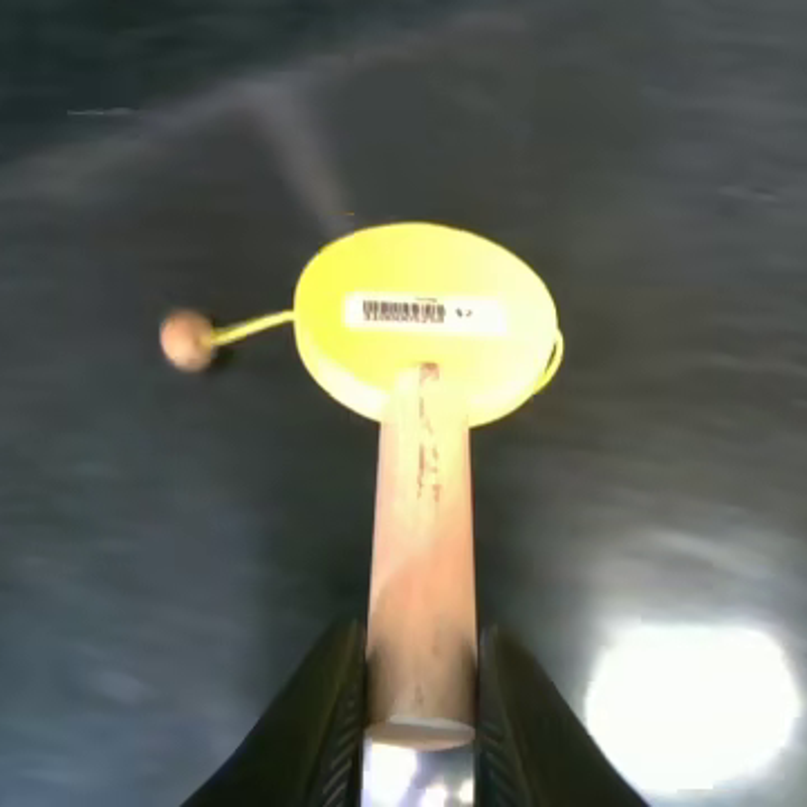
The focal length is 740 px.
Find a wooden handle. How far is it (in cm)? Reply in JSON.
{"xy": [422, 550], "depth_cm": 10.7}
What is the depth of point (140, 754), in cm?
15.3
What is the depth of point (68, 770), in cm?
15.3
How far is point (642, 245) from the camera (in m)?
0.161
